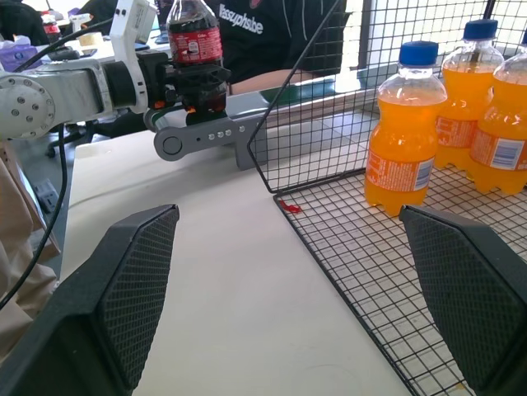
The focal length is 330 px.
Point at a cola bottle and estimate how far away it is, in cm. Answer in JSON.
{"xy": [193, 25], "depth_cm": 35.3}
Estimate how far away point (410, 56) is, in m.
0.269
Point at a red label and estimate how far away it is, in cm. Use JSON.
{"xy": [194, 47], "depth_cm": 36.4}
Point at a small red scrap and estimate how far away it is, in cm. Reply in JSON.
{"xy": [291, 208], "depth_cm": 35.9}
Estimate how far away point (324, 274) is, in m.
0.281
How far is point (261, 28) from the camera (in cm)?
89.0
